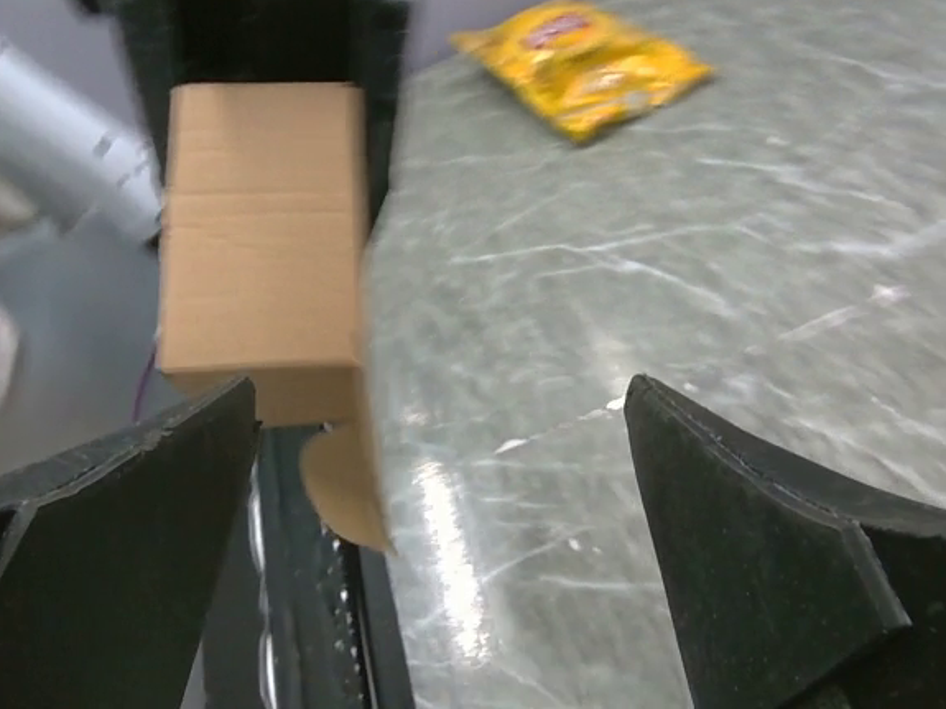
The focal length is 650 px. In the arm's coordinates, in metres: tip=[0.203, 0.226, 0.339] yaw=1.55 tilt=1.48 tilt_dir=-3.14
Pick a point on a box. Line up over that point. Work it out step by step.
Box: at (265, 191)
Going straight down, the gripper lands at: (594, 621)
Error right in the image ≈ -0.062 m
Error up in the image ≈ 0.082 m
Image right, in the arm's axes = (cos(yaw), sin(yaw)) = (cos(1.55), sin(1.55)) = (0.021, 1.000)
Image up, in the arm's axes = (-sin(yaw), cos(yaw)) = (-1.000, 0.021)
Move = error right · image right + error up · image up = -0.062 · (0.021, 1.000) + 0.082 · (-1.000, 0.021) = (-0.083, -0.060) m
Goal = tip + move = (0.203, 0.226) + (-0.083, -0.060) = (0.120, 0.166) m
Length of the move = √((-0.083)² + (-0.060)²) = 0.102 m
Lined up before moving (within 0.02 m)? 0.102 ≥ 0.02, so no
